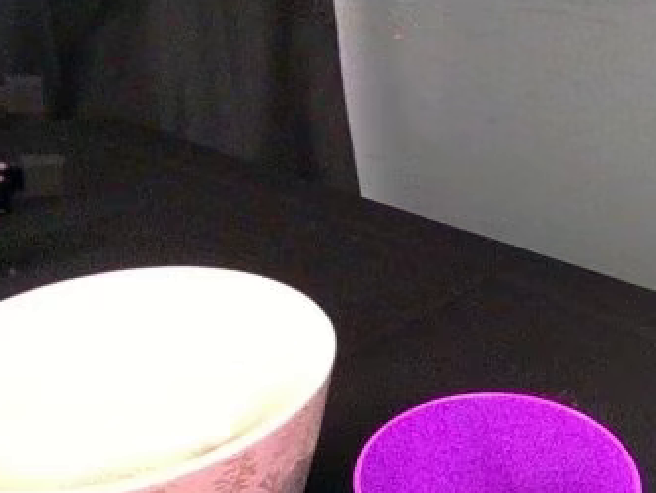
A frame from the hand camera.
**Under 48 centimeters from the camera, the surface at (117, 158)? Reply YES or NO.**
NO.

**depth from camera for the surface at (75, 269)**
Approximately 51.7 centimeters.

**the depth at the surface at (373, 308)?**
Approximately 43.2 centimeters.

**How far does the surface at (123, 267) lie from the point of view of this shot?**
Approximately 51.4 centimeters.

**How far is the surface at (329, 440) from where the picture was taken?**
Approximately 33.0 centimeters.

